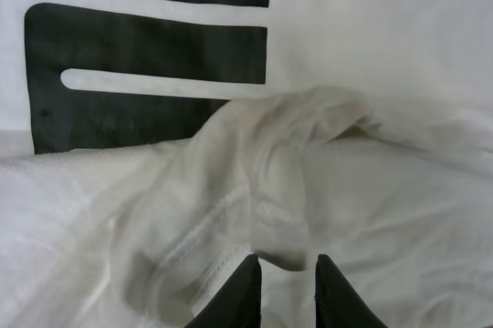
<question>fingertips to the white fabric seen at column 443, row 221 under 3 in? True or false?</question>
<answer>False.</answer>
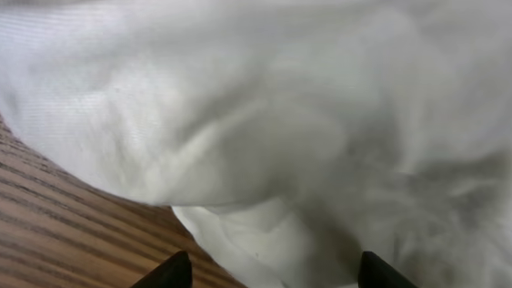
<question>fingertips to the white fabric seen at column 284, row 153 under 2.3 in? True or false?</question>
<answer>True.</answer>
